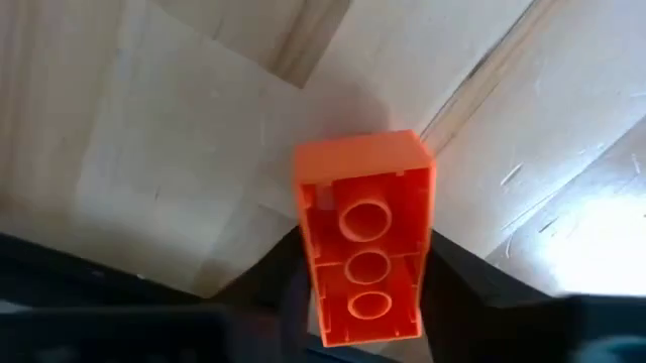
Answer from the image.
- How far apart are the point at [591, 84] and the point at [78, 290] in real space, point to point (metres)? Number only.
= 0.171
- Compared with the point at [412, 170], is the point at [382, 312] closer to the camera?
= No
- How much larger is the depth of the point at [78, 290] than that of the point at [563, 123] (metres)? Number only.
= 0.024
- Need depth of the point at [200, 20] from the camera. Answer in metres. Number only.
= 0.070
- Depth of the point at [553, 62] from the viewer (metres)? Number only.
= 0.080
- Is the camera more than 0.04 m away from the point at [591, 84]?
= Yes
